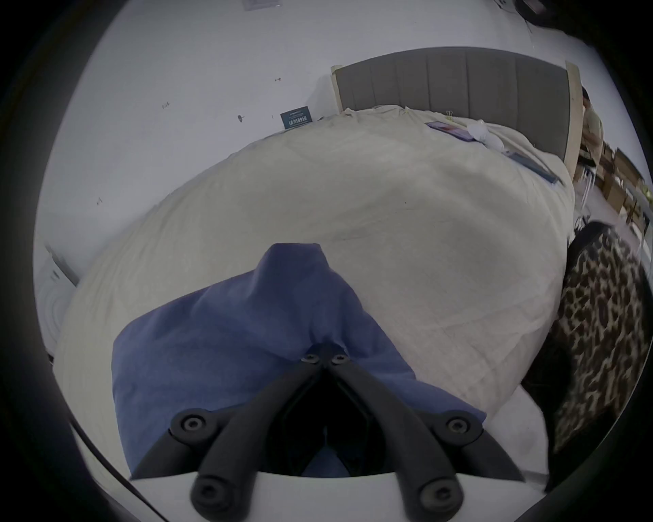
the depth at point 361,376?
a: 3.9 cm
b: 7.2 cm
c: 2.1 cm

b

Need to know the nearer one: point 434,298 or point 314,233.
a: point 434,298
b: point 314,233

a

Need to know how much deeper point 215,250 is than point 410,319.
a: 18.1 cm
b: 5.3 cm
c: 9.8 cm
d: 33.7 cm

c

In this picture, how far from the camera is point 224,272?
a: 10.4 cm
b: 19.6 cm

b

